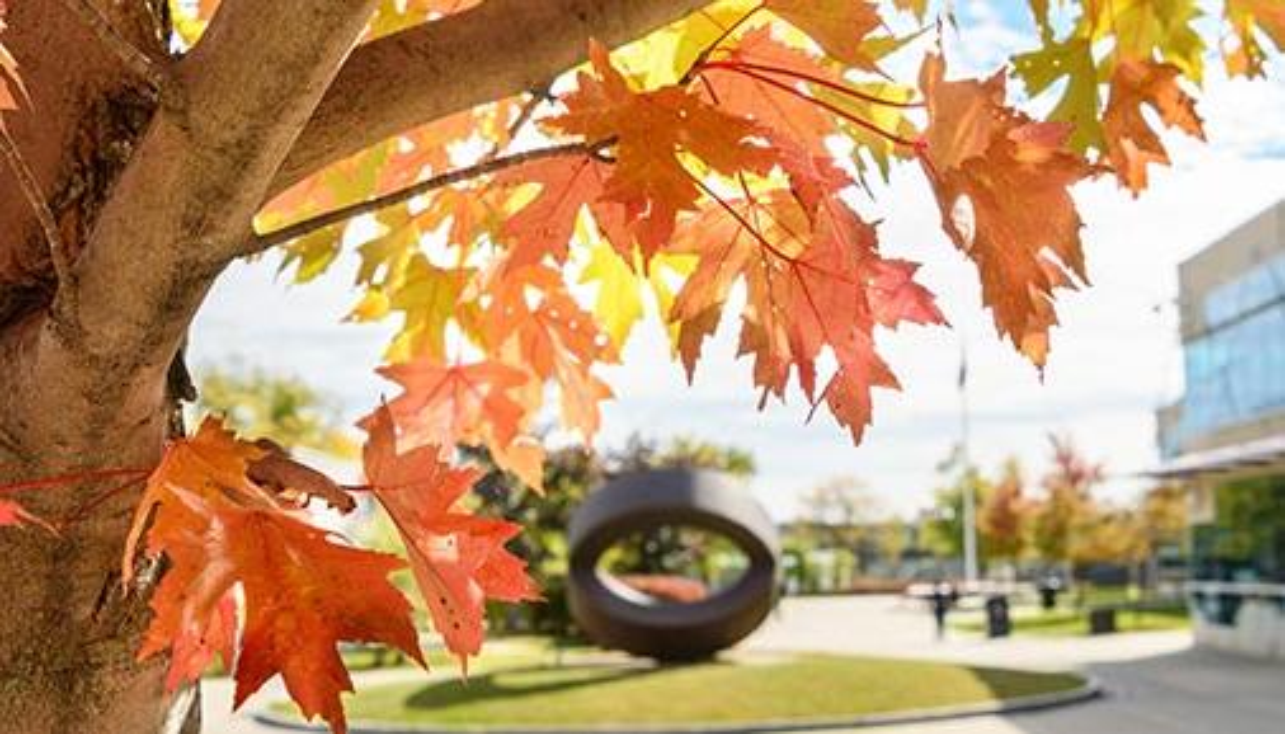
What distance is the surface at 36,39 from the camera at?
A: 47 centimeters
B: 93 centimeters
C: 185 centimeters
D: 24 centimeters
B: 93 centimeters
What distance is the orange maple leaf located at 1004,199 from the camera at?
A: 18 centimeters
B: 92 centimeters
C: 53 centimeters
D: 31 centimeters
B: 92 centimeters
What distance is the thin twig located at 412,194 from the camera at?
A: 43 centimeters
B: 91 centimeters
B: 91 centimeters
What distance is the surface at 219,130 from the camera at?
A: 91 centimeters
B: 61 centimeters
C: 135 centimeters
A: 91 centimeters
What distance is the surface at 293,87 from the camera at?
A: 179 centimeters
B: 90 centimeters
B: 90 centimeters
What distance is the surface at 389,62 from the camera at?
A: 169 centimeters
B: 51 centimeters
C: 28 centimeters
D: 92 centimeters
D: 92 centimeters
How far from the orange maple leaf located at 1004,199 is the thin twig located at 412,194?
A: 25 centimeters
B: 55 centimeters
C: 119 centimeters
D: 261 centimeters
A: 25 centimeters
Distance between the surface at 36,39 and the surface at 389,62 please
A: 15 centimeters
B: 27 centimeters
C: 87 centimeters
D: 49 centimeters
A: 15 centimeters
